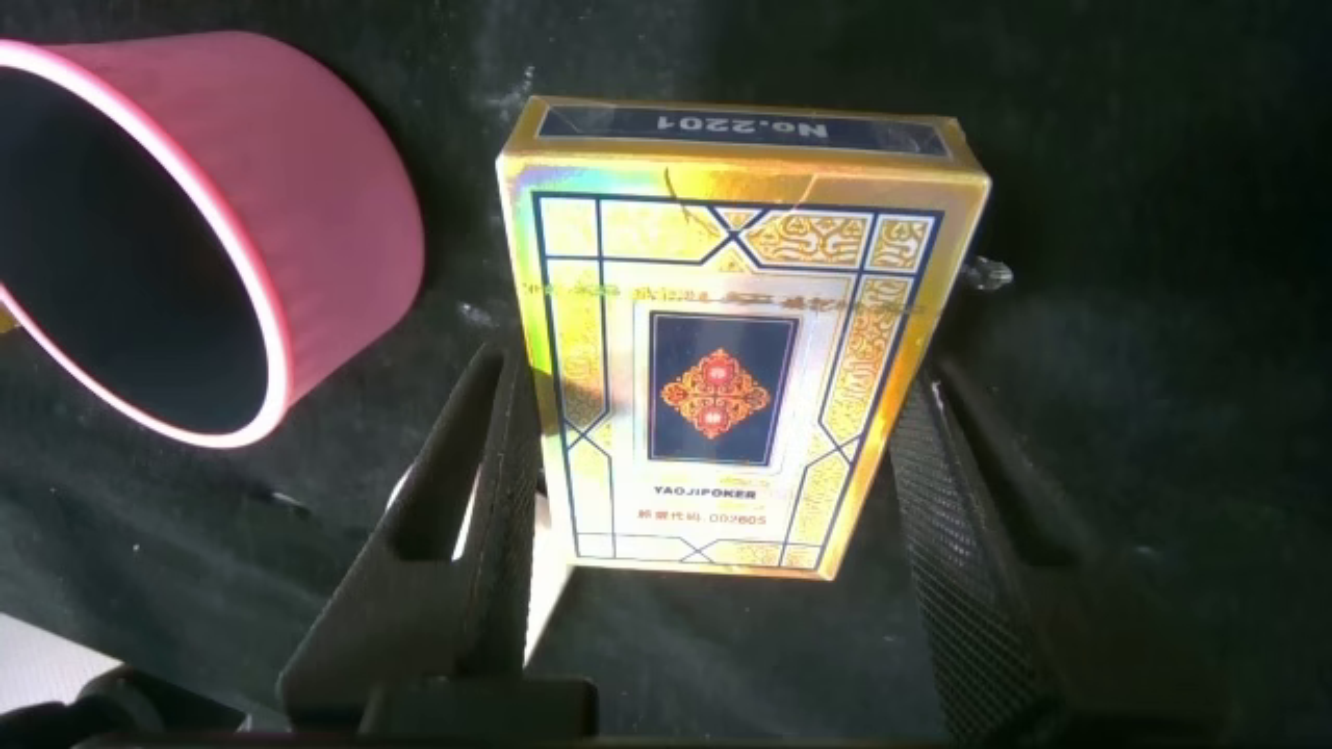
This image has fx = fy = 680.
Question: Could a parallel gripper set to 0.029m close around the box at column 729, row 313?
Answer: No

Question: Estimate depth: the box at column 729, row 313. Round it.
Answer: 11cm

